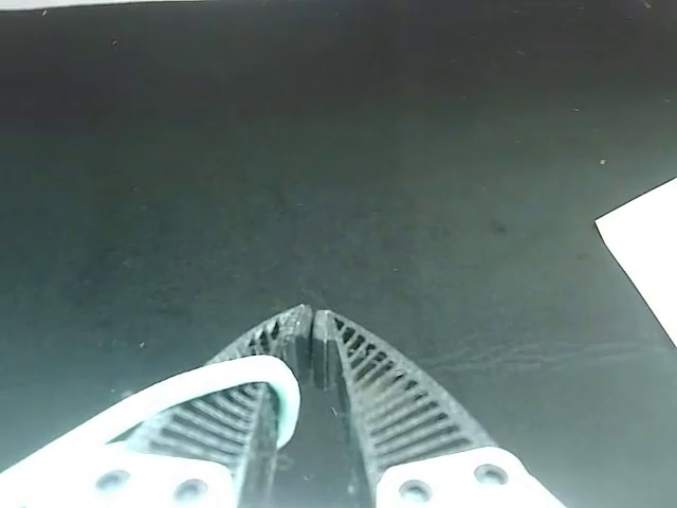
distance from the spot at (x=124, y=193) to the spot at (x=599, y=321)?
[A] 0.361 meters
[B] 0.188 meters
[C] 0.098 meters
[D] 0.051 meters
[A]
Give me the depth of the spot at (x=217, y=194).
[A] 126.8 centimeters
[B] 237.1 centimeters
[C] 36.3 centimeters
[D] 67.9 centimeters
[C]
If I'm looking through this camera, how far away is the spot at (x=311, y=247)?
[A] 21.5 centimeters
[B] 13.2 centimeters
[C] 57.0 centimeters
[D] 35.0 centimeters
[D]
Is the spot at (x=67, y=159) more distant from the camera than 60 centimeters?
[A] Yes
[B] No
[B]
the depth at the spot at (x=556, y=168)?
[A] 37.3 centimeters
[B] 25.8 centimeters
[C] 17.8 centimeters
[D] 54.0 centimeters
[A]
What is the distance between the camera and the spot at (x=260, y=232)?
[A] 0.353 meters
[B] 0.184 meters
[A]
